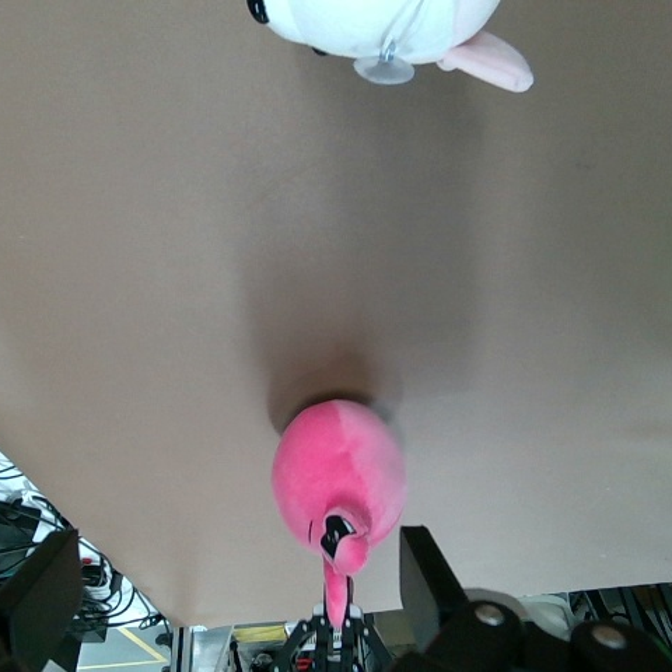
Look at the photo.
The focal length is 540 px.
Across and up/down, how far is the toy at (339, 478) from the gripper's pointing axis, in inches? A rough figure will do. To center the toy at (339, 478) on the tool axis, the gripper moves 3in right and 5in down.
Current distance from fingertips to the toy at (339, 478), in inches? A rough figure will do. The toy at (339, 478) is located 15in from the end effector's fingertips.
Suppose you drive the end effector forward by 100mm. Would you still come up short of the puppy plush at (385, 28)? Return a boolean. false
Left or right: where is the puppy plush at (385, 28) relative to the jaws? Relative to my fingers, the puppy plush at (385, 28) is on my right.
